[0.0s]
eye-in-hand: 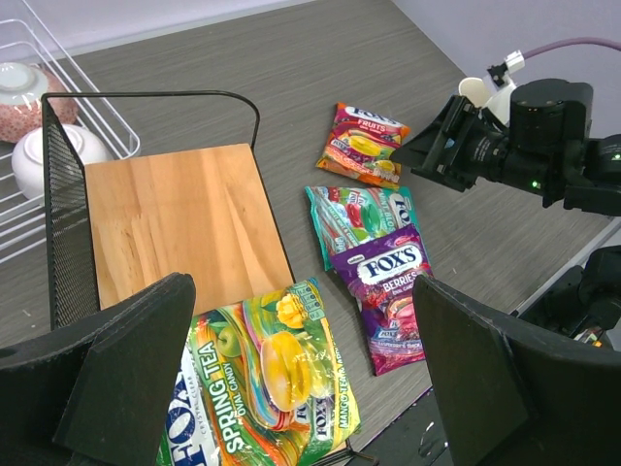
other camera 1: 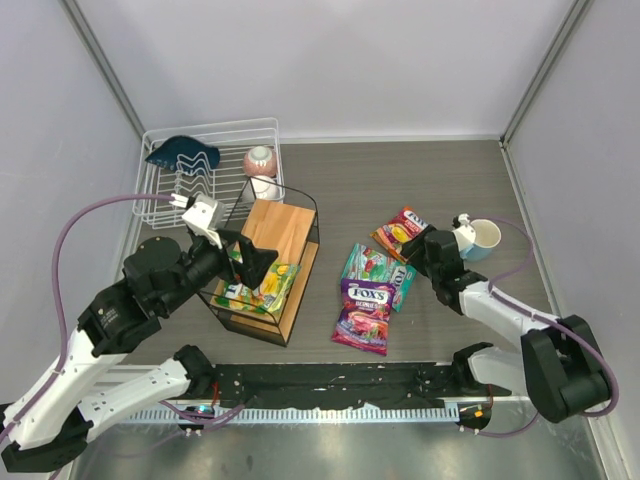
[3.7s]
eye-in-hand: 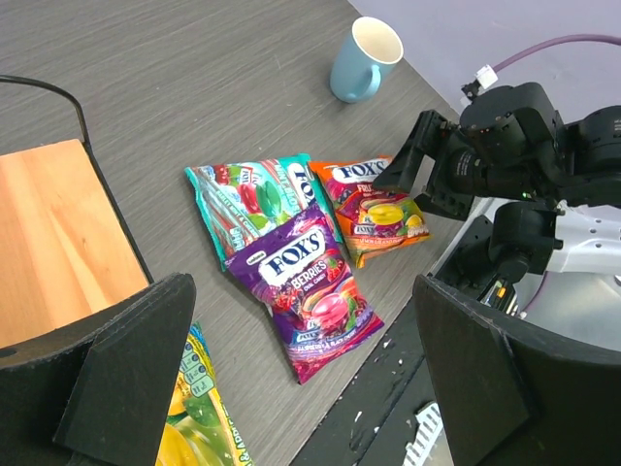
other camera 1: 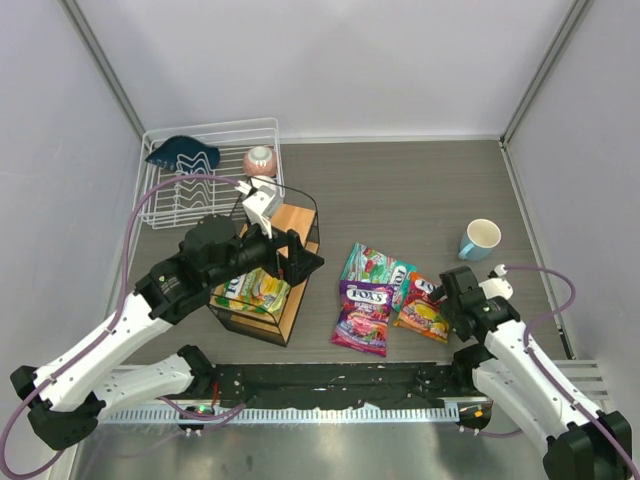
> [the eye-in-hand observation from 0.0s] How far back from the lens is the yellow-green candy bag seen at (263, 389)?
about 9.9 inches
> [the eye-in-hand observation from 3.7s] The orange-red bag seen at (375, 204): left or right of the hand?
right
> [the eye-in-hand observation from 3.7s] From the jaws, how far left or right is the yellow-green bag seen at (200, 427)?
left: 2.2 inches
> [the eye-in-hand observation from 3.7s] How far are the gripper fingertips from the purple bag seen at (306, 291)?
about 10.8 inches
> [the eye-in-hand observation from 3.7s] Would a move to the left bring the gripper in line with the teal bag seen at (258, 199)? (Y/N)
Y
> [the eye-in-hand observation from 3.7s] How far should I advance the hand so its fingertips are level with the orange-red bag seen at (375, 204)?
about 10.6 inches
